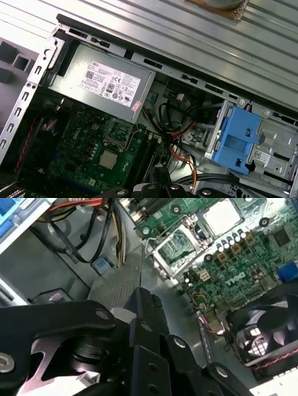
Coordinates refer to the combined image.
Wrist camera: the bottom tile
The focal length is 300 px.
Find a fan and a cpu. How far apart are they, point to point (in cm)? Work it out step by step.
Fan: pixel (269, 324), depth ≈ 31.3 cm
Cpu: pixel (222, 216), depth ≈ 34.9 cm
Offset across the image ≈ 13.3 cm
Depth offset = 34.9 − 31.3 = 3.6 cm
Total distance = √(offset across the image² + depth offset²) = √(13.3² + 3.6²) = 13.8 cm
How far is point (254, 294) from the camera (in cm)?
40.5
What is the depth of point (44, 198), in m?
0.218
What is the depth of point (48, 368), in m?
0.106
